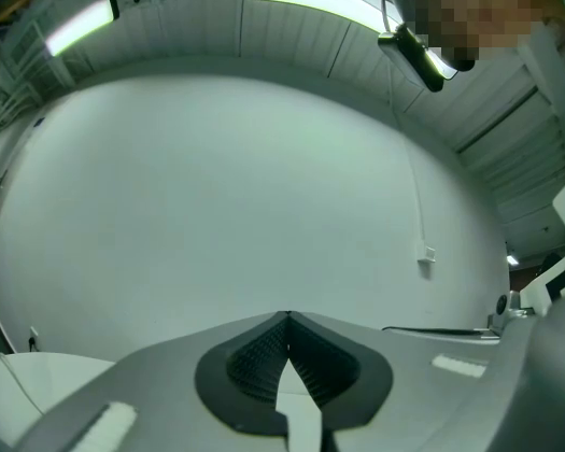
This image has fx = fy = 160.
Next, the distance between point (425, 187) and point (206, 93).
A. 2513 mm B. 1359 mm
B
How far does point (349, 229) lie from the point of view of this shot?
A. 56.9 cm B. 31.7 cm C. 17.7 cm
A
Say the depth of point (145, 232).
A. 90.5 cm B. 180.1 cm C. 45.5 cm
C
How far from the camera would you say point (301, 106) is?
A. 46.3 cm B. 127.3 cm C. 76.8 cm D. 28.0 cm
C
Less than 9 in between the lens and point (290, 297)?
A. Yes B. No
B
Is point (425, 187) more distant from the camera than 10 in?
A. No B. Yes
B
